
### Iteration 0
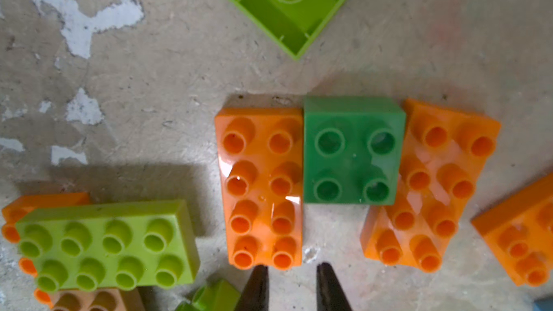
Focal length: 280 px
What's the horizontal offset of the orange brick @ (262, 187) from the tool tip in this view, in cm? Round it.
Left: 1cm

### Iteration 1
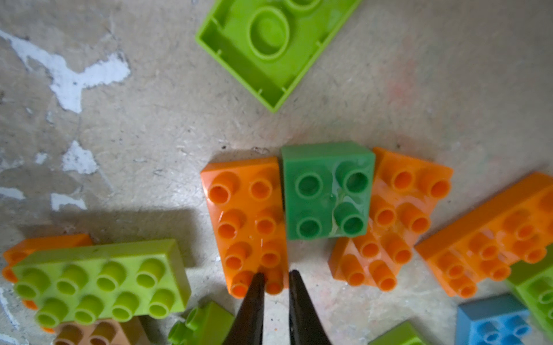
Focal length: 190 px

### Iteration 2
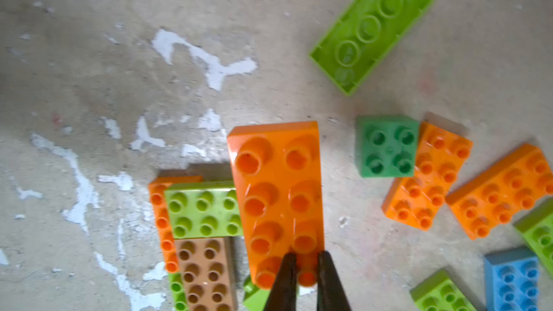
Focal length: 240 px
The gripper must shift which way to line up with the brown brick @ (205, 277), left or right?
Left
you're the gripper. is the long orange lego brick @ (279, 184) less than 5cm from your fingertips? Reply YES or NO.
YES
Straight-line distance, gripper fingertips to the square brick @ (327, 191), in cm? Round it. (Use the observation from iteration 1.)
About 5cm
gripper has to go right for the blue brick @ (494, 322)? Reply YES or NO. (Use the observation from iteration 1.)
YES
